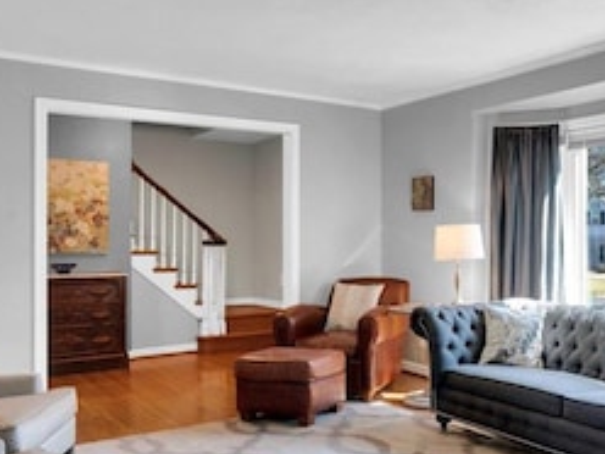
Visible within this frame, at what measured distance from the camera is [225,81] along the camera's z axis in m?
6.07

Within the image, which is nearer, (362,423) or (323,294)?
(362,423)

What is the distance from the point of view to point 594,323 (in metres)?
4.10

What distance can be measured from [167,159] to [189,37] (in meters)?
4.73

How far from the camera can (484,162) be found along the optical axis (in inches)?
227

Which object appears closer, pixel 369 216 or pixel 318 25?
pixel 318 25

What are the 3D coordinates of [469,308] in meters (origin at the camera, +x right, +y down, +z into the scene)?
(1.12, 0.54, 4.73)

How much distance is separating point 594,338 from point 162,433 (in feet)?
9.04

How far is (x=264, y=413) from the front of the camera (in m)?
5.00

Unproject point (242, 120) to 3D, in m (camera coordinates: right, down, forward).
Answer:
(-0.45, -0.88, 6.30)

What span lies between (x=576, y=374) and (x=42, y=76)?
164 inches

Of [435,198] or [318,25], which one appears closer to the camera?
[318,25]

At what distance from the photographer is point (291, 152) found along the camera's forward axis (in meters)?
6.50

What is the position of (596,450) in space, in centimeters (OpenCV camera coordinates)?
(144, 110, 337)

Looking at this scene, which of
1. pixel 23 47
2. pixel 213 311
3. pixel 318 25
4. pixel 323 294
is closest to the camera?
pixel 318 25

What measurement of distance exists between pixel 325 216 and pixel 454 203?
4.06ft

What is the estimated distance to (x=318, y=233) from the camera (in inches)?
259

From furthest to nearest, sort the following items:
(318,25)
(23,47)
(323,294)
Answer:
(323,294) > (23,47) > (318,25)

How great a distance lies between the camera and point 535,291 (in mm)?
5412

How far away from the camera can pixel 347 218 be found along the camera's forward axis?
22.0 ft

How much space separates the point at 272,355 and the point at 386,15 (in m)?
2.37

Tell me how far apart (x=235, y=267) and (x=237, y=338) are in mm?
1878

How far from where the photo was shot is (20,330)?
5455 mm
